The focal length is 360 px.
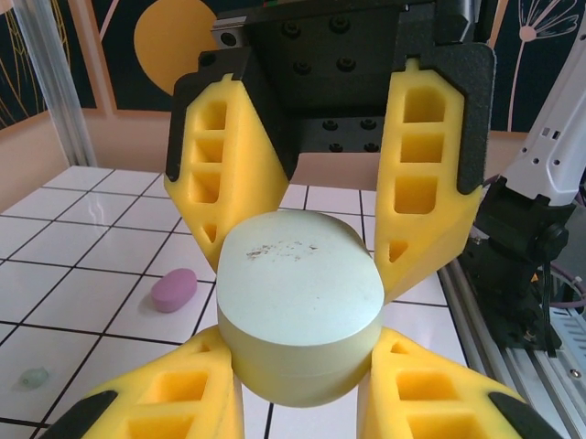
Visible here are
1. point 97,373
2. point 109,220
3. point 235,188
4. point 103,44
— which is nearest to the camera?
point 235,188

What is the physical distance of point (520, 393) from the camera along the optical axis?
0.36 meters

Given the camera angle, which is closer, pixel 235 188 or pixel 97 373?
pixel 235 188

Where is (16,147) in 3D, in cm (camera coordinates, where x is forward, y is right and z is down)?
(63.9, -49.1, -13.2)

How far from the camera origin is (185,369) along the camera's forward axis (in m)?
0.07

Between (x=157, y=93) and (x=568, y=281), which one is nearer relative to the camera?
(x=568, y=281)

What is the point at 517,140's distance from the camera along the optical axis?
0.69 metres

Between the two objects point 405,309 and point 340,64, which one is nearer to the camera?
point 340,64

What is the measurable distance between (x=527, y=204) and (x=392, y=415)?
1.355 feet

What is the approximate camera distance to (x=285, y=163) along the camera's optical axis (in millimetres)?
157

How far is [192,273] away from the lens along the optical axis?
45.5 centimetres

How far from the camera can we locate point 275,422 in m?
0.33

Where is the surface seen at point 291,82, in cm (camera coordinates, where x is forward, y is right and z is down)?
(13.8, 0.0, -5.3)

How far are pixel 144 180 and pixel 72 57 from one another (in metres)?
0.27

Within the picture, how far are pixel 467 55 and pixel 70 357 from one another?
17.21 inches

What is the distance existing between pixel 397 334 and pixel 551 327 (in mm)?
440

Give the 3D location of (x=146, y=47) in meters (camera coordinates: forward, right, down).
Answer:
(0.664, -0.267, -0.323)

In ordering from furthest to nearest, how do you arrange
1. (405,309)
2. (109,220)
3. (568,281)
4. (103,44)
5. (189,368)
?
(103,44)
(109,220)
(568,281)
(405,309)
(189,368)

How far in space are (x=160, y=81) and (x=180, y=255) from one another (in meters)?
0.38

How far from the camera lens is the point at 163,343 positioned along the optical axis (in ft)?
1.29

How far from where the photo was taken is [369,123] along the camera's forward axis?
0.479 ft

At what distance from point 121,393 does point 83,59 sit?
800 millimetres

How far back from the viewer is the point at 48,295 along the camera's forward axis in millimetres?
447
